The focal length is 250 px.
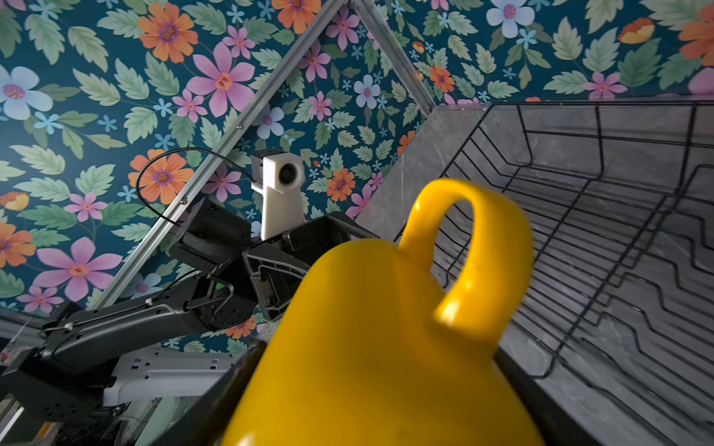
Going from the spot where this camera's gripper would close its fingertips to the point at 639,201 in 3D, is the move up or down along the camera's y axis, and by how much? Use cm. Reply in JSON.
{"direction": "up", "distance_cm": 6.8}

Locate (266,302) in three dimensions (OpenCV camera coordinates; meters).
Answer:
(-0.099, 0.076, 0.230)

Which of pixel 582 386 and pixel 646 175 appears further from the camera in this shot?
pixel 646 175

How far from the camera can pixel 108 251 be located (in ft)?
1.90

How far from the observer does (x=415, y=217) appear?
3.48 inches

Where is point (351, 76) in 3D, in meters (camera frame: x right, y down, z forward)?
(-0.063, -0.376, 0.725)

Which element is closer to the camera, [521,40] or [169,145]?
[521,40]

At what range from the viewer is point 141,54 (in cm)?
51.6

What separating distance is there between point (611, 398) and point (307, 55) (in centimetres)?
81.9

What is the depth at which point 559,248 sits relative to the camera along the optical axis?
0.37 m

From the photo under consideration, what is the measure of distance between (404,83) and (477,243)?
2.765 feet

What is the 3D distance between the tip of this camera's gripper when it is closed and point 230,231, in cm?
25.2

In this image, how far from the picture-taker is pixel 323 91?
2.301 ft

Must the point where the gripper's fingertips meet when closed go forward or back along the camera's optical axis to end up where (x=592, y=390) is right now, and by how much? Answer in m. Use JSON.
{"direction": "forward", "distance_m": 0.186}

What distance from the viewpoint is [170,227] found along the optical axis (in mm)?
601

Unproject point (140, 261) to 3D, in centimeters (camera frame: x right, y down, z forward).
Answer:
(-54.9, 10.3, 58.5)

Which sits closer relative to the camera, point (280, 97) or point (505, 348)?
point (505, 348)

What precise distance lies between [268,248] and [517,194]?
43.2cm

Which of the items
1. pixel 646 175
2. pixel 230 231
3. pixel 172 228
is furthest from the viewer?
pixel 172 228

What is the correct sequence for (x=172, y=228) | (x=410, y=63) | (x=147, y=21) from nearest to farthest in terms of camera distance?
(x=147, y=21), (x=172, y=228), (x=410, y=63)

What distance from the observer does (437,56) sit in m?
0.66

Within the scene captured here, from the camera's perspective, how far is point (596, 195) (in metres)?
0.37

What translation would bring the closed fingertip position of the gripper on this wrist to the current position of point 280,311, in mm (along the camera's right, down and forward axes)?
(-84, 32, 134)

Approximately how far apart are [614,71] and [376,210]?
0.54 metres

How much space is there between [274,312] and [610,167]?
50.2 cm

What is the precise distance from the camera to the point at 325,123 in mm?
730

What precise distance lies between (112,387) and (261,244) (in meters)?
0.32
